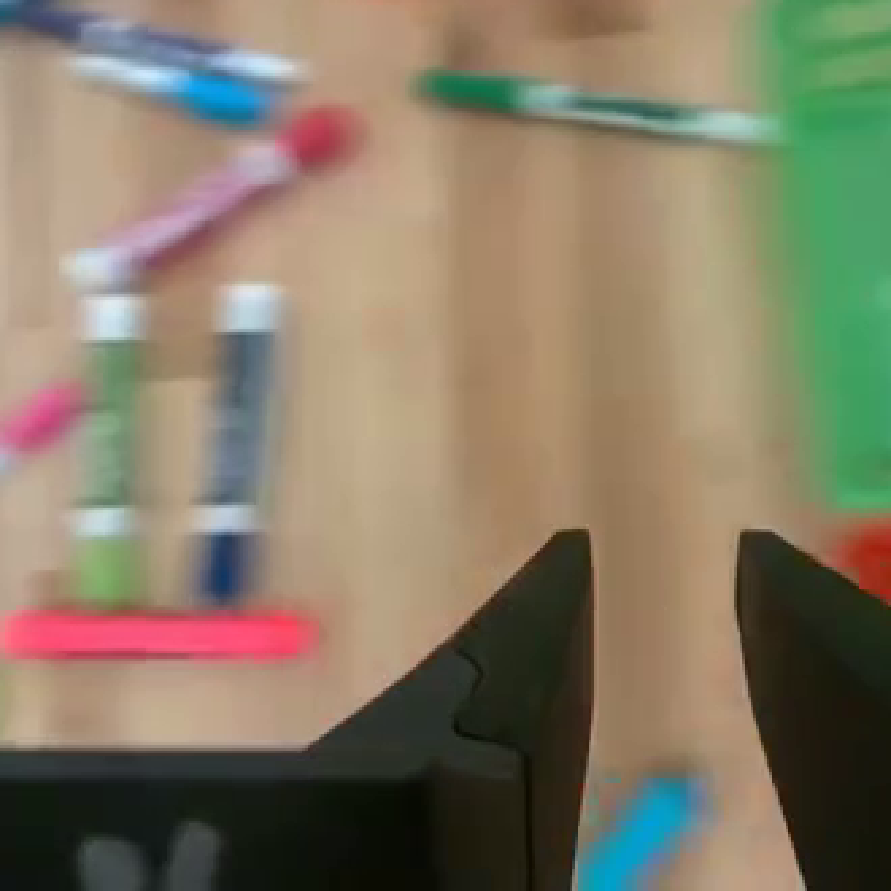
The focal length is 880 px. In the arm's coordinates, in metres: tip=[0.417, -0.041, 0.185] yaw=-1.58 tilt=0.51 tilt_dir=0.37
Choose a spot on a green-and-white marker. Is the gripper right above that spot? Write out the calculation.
Green-and-white marker: pixel (490, 93)
Spot straight below the gripper: (727, 525)
Gap right in the image ≈ -0.082 m
Gap up in the image ≈ 0.158 m
Image right, in the arm's axes = (cos(yaw), sin(yaw)) = (cos(-1.58), sin(-1.58)) = (-0.009, -1.000)
Image up, in the arm's axes = (-sin(yaw), cos(yaw)) = (1.000, -0.009)
Move = gap right × image right + gap up × image up = -0.082 × (-0.009, -1.000) + 0.158 × (1.000, -0.009) = (0.159, 0.081) m
Target = tip + move = (0.417, -0.041) + (0.159, 0.081) = (0.576, 0.040) m
Length of the move = √(0.159² + 0.081²) = 0.178 m
Lined up (within 0.02 m)? 0.178 ≥ 0.02, so no
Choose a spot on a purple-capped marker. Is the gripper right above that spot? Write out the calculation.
Purple-capped marker: pixel (106, 36)
Spot straight below the gripper: (727, 525)
Gap right in the image ≈ -0.245 m
Gap up in the image ≈ 0.197 m
Image right, in the arm's axes = (cos(yaw), sin(yaw)) = (cos(-1.58), sin(-1.58)) = (-0.009, -1.000)
Image up, in the arm's axes = (-sin(yaw), cos(yaw)) = (1.000, -0.009)
Move = gap right × image right + gap up × image up = -0.245 × (-0.009, -1.000) + 0.197 × (1.000, -0.009) = (0.199, 0.243) m
Target = tip + move = (0.417, -0.041) + (0.199, 0.243) = (0.616, 0.202) m
Length of the move = √(0.199² + 0.243²) = 0.314 m
Lined up (within 0.02 m)? 0.314 ≥ 0.02, so no
